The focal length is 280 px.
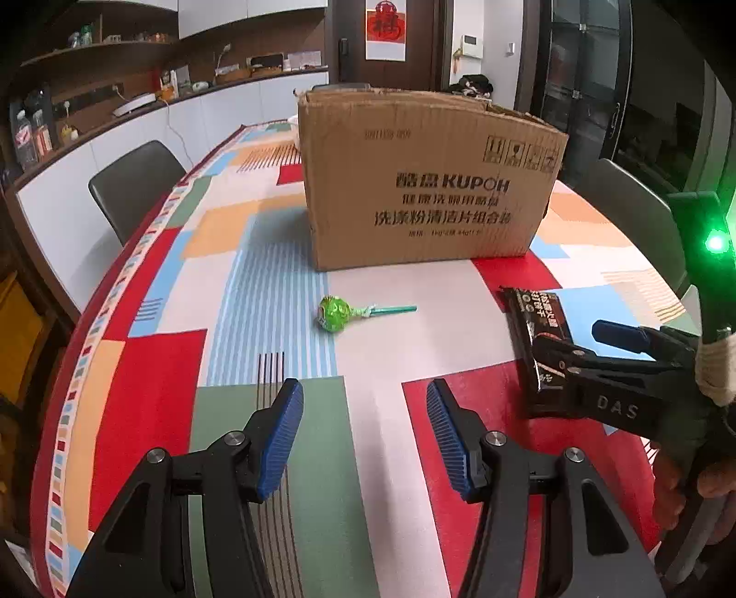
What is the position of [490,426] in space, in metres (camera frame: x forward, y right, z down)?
(0.158, 0.080, 0.072)

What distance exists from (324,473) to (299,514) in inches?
1.17

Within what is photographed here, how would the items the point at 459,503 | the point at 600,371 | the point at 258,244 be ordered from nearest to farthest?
1. the point at 600,371
2. the point at 459,503
3. the point at 258,244

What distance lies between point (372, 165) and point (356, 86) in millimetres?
1660

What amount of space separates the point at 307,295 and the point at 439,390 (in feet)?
0.509

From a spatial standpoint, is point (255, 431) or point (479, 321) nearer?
point (255, 431)

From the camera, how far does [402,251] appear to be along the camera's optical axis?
247 mm

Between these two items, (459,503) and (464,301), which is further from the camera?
(464,301)

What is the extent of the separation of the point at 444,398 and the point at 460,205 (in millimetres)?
174

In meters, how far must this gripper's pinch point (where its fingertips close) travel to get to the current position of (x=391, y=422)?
0.048

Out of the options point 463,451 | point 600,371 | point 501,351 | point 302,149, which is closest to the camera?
point 463,451

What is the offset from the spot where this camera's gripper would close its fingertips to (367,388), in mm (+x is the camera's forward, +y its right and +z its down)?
(48, 2, 14)

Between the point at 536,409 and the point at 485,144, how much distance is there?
0.194 metres

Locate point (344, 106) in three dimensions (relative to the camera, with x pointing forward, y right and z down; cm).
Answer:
(14.4, -1.3, -13.0)

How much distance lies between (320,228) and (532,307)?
18.5 centimetres

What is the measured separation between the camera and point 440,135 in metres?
0.166

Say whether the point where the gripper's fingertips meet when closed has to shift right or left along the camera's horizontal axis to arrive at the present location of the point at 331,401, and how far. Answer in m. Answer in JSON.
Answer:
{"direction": "left", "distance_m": 0.021}

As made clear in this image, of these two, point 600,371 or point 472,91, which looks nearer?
point 600,371

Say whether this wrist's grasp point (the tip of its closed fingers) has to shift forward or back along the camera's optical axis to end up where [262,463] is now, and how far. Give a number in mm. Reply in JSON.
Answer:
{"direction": "back", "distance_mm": 61}

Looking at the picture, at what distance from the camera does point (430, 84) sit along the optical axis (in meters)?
1.774

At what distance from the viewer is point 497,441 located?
0.242ft

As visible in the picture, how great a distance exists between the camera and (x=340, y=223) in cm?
21.4

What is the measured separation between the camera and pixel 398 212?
0.213 meters

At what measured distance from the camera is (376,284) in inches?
9.53

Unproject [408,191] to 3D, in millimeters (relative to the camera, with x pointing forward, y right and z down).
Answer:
(200, 33, -93)

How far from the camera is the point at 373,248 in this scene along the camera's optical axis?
24.0cm

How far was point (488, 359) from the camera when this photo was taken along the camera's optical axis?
7.54 inches
